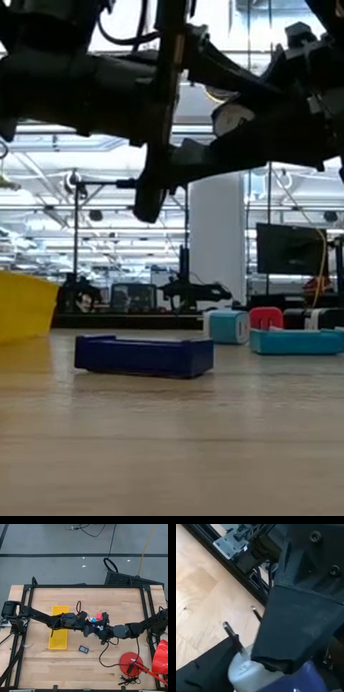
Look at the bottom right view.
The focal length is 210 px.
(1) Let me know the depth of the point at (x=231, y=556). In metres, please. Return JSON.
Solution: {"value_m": 0.466}
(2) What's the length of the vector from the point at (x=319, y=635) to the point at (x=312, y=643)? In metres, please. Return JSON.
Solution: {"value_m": 0.004}
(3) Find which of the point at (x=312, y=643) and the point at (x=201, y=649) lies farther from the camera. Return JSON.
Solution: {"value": "point at (x=201, y=649)"}
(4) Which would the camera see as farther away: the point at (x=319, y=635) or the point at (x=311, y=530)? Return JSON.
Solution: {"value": "point at (x=311, y=530)"}
